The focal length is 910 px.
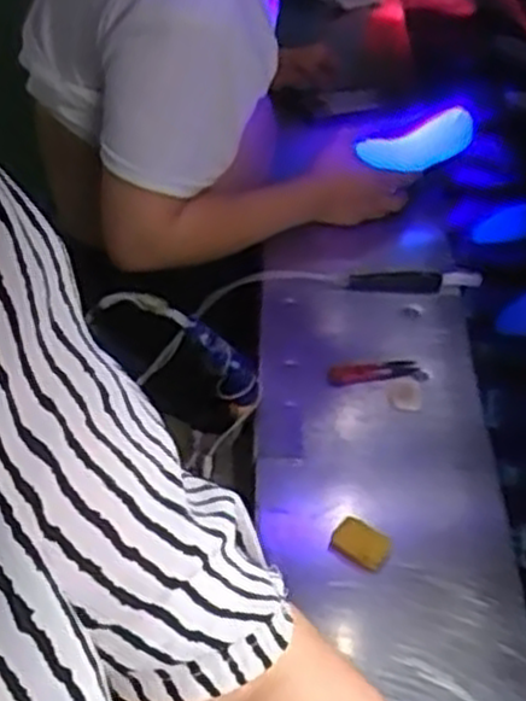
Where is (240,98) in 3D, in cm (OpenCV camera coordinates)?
(-2.5, -27.4, 101.2)

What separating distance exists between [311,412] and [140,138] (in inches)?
14.19

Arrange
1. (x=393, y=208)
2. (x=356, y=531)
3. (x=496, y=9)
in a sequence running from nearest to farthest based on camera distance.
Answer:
(x=356, y=531) → (x=393, y=208) → (x=496, y=9)

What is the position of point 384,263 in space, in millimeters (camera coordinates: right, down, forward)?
(154, -110, 1184)

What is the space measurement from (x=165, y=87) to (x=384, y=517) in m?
0.519

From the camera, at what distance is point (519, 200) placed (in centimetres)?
137.7

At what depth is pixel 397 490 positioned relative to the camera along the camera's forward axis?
92.1 cm

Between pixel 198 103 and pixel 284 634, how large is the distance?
77.3 centimetres

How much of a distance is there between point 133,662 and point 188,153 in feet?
2.625

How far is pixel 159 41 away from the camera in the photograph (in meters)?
1.007

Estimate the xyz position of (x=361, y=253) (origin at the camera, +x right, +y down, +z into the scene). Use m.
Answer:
(0.127, -0.125, 1.206)

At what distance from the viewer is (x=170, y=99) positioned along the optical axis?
3.325 ft

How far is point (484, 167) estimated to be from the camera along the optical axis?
145.6cm

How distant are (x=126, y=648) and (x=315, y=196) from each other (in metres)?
0.973

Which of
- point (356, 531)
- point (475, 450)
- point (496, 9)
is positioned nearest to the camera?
point (356, 531)

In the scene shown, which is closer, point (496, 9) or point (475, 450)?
point (475, 450)

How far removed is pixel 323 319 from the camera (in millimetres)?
1095

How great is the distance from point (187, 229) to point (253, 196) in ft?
0.339

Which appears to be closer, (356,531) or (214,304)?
(356,531)

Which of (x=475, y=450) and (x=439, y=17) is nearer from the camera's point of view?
(x=475, y=450)

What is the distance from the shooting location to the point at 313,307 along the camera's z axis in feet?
3.629

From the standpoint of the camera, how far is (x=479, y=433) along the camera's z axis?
992mm

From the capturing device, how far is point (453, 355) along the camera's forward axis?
42.18 inches
